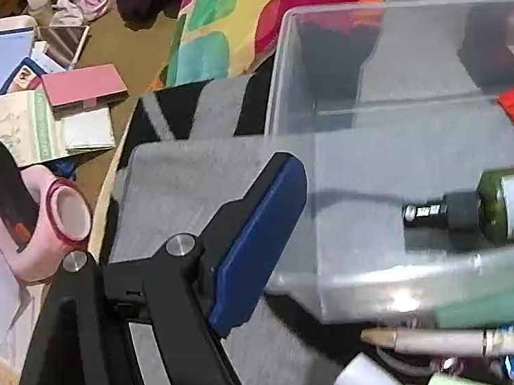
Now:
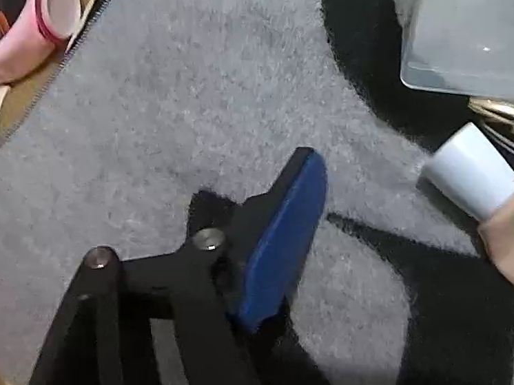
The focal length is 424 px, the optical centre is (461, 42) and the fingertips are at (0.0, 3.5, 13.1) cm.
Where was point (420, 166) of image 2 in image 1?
[335, 382]
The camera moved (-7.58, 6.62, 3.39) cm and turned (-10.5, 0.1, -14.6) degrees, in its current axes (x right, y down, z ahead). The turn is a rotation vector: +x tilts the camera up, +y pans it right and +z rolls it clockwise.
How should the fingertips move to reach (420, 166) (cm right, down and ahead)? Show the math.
In image 1: (335, 382)
Lens distortion: too large to triangulate
Depth ≈ 13.1 cm
Right of the camera ≈ -1.3 cm
Down from the camera ≈ 4.0 cm
From the fingertips = (right, down, depth) - fingertips = (-1.3, 4.0, 13.1) - (0.0, 3.5, 13.1) = (-1.3, 0.5, 0.0) cm
Would the fingertips close on that exact spot? yes
